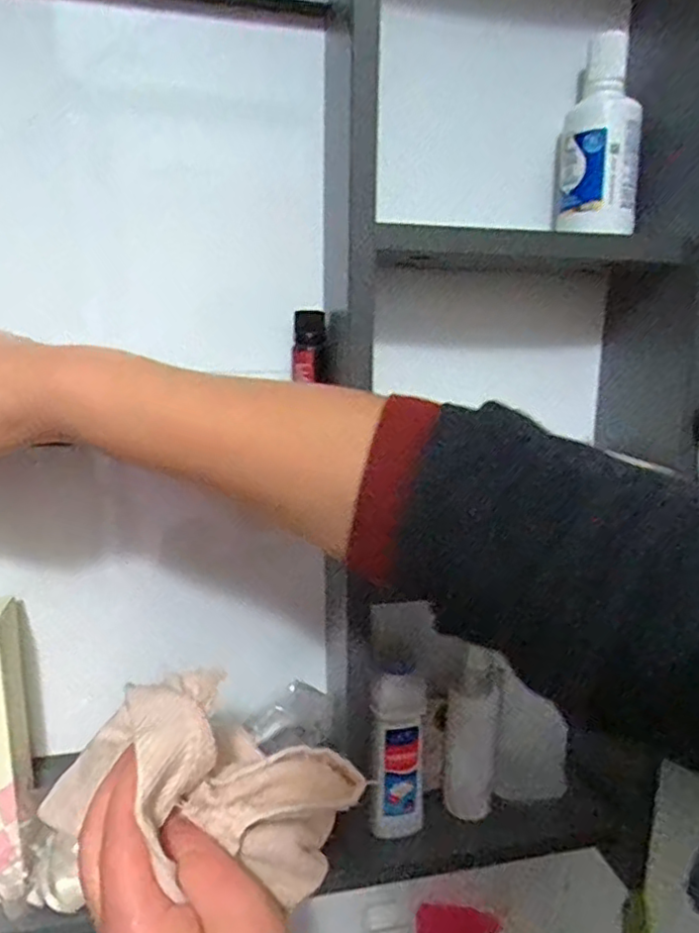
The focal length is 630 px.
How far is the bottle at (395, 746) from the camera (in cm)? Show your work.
Edges: (398, 672), (396, 840)
Physical size: about 12.3 cm
Size in the image = sqrt((398 - 396)^2 + (840 - 672)^2) = 168 px
Depth = focal length * physical size / size in the image = 630 * 12.3 / 168 = 46.1 cm
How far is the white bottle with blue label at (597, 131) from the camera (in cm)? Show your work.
Edges: (606, 31), (592, 235)
Physical size: about 13.6 cm
Size in the image = sqrt((606 - 592)^2 + (235 - 31)^2) = 204 px
Depth = focal length * physical size / size in the image = 630 * 13.6 / 204 = 42.0 cm
